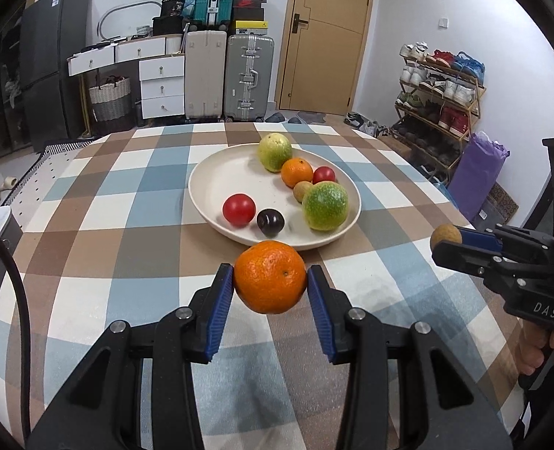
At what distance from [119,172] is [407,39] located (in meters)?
2.371

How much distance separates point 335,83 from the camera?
205.6 cm

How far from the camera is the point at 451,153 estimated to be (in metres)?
1.159

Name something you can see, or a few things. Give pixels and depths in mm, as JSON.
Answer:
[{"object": "plate", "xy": [207, 187], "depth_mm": 257}, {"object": "checked tablecloth", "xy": [137, 275], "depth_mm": 168}, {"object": "red fruit", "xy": [239, 209], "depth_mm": 210}]

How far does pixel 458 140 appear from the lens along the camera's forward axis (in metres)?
1.021

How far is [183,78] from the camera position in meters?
1.288

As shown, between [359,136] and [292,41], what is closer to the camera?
[359,136]

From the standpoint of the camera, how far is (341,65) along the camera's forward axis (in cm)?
191.4

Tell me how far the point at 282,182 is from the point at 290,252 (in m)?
0.188

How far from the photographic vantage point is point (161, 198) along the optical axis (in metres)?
0.245

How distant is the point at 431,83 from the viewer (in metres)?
1.054

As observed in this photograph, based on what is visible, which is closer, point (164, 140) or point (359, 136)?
point (164, 140)

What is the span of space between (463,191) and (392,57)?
1509 mm

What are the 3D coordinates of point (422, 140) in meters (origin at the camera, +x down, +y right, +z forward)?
(-0.597, 1.076, 1.324)

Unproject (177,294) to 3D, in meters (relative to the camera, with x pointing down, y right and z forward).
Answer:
(0.057, -0.080, 0.165)

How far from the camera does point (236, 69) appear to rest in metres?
1.336

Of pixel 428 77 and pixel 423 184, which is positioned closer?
pixel 423 184

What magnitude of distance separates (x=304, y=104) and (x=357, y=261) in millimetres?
2366
